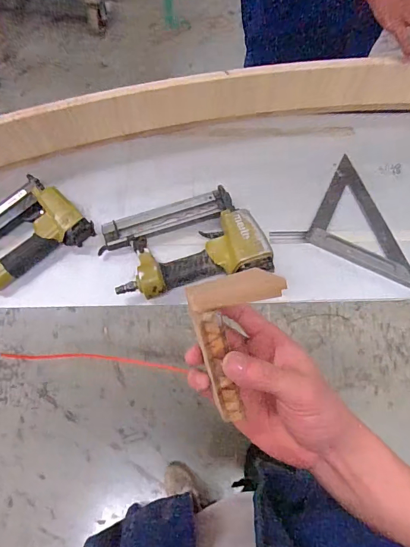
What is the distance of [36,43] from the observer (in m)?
2.04

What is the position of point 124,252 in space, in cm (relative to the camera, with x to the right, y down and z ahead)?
(-12.9, -3.4, 60.0)

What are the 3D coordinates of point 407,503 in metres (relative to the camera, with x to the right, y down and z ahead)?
(0.149, 0.169, 0.276)

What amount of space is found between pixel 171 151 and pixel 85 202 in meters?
0.18

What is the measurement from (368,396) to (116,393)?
895 millimetres

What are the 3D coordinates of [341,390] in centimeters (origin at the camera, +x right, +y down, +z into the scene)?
(49.5, 42.6, 136.2)

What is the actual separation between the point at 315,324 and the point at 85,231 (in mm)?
1067

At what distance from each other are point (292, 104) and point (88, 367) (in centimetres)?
108.2

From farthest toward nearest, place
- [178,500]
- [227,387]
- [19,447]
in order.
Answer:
[19,447] > [178,500] > [227,387]

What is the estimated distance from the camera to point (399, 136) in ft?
2.20

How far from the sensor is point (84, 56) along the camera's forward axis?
80.96 inches

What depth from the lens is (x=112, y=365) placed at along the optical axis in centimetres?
135.1

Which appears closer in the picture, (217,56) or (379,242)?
(379,242)

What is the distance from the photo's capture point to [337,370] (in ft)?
4.54

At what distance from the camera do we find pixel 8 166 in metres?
0.67

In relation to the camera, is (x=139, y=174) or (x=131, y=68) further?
(x=131, y=68)

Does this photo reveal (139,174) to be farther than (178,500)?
Yes

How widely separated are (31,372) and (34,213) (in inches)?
35.58

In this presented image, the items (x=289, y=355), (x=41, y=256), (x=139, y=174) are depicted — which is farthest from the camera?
(x=139, y=174)

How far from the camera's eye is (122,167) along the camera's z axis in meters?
0.67

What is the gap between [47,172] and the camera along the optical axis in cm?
65.5

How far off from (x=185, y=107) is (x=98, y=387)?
1.02 meters

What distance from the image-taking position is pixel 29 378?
4.278ft
